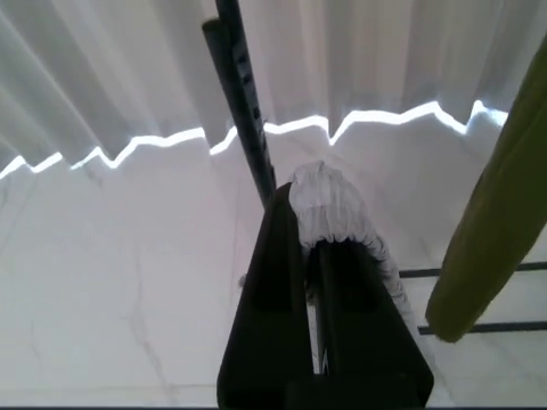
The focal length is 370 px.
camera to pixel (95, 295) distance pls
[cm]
About 99.1 centimetres.
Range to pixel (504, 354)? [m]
About 0.755 metres.
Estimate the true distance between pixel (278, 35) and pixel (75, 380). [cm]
About 102.6 centimetres.
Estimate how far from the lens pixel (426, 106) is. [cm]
About 118.9 centimetres.
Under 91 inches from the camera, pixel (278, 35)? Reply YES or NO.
YES.
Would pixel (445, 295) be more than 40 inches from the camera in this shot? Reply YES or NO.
NO.
